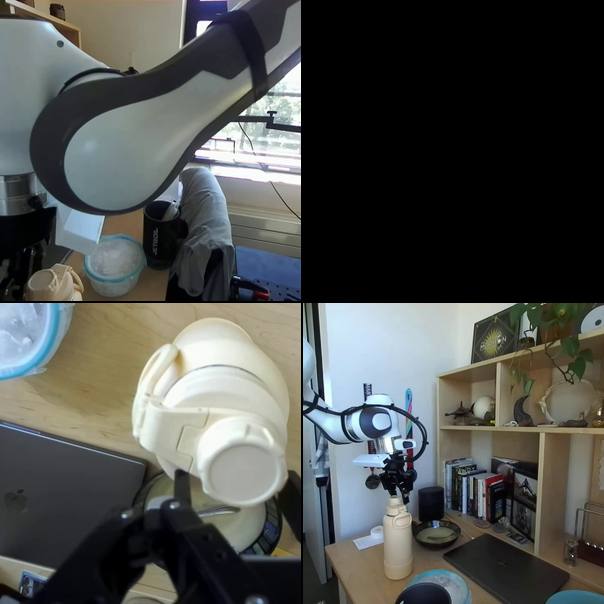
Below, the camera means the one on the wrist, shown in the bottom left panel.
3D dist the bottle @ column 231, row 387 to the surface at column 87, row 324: 271 mm.
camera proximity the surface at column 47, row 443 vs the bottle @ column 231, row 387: The bottle @ column 231, row 387.
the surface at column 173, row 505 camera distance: 123 mm.
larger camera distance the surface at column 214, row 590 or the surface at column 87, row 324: The surface at column 87, row 324.
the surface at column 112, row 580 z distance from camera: 98 mm.
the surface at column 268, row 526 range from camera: 402 mm.
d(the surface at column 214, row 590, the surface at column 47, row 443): 392 mm.
